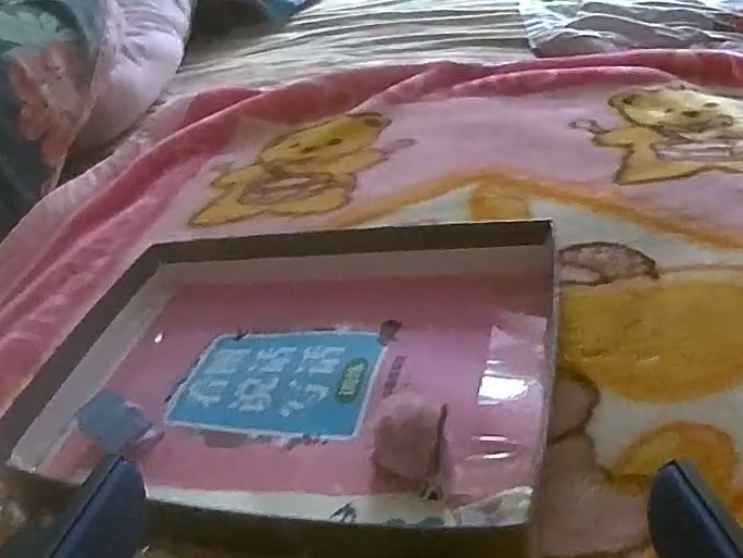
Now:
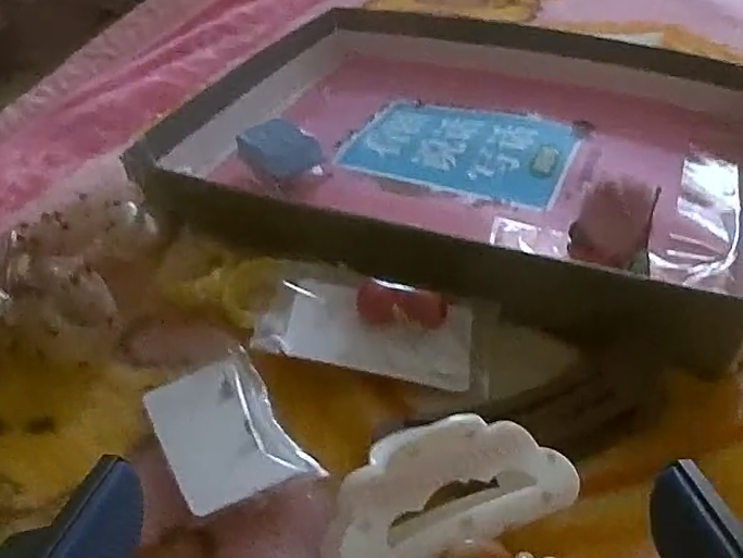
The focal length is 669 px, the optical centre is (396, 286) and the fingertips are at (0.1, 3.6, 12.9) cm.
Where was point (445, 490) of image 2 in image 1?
out of view
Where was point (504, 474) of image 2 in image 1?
out of view
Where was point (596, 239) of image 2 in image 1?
[393, 468]
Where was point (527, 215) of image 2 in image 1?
[335, 448]
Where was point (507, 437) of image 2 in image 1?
out of view
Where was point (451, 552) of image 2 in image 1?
out of view
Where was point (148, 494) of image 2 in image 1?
out of view
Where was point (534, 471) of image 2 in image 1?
out of view
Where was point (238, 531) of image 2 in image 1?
out of view
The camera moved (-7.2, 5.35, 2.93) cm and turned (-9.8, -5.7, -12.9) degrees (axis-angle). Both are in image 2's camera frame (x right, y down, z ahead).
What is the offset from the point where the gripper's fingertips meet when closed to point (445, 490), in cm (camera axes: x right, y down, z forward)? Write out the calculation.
Match in image 1: out of view, so can't triangulate
Depth by eye ≈ 18.8 cm
Right of the camera ≈ 1.4 cm
Down from the camera ≈ 5.9 cm
From the fingertips = (right, down, depth) − fingertips = (1.4, 5.9, 18.8) − (0.1, 3.6, 12.9) = (1.3, 2.3, 5.9) cm
Between the fingers? no
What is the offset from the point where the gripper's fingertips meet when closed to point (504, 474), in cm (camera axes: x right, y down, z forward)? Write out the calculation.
Match in image 1: out of view, so can't triangulate
Depth by eye ≈ 18.7 cm
Right of the camera ≈ 3.1 cm
Down from the camera ≈ 5.5 cm
From the fingertips = (right, down, depth) − fingertips = (3.1, 5.5, 18.7) − (0.1, 3.6, 12.9) = (3.0, 1.9, 5.8) cm
Between the fingers? no
